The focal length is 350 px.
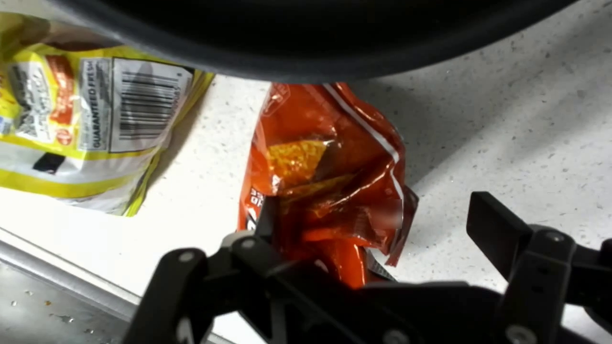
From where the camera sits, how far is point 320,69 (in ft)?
0.39

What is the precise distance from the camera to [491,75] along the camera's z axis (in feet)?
0.56

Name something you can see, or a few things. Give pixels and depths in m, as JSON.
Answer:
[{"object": "red bag", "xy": [315, 124], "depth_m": 0.146}]

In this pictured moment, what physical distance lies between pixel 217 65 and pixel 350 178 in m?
0.07

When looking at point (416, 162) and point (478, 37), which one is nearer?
point (478, 37)

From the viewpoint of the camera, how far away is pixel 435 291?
0.314 ft

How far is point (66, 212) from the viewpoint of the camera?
9.79 inches

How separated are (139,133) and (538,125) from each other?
200 millimetres

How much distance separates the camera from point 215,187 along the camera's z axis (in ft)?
0.74

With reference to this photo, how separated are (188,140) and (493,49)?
16.8cm

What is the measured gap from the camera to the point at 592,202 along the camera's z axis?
0.672 feet

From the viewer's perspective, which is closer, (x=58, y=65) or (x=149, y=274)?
(x=58, y=65)

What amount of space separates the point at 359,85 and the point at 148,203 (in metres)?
0.16

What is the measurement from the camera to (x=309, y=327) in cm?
8.5

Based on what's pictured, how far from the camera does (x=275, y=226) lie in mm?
133

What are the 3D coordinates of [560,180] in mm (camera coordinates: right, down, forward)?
(142, 5, 199)

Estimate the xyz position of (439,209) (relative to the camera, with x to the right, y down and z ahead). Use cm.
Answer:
(8.1, 2.3, 21.7)

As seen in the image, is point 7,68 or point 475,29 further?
point 7,68
